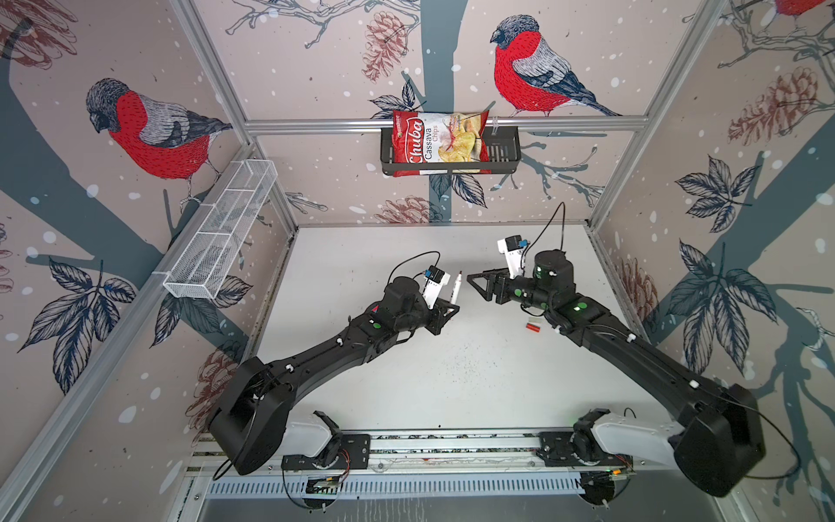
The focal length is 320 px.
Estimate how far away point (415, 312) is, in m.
0.69
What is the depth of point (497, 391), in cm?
84.0
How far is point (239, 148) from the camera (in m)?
0.95
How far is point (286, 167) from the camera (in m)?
1.08
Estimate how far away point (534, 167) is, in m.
1.10
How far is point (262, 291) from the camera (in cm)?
109.6
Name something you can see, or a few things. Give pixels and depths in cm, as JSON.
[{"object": "white wire mesh shelf", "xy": [231, 212], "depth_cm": 83.7}]
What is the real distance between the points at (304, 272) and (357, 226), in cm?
29.2
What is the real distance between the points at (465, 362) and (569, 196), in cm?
73.4
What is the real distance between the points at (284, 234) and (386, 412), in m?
0.81
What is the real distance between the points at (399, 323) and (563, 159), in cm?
80.8
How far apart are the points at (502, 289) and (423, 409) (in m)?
0.39
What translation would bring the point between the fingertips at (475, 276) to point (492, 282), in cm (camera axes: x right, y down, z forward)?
2.3, 0.6, -9.3
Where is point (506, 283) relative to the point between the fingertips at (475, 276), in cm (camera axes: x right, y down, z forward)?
5.3, 1.0, -9.2
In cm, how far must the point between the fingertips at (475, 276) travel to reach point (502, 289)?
11.3
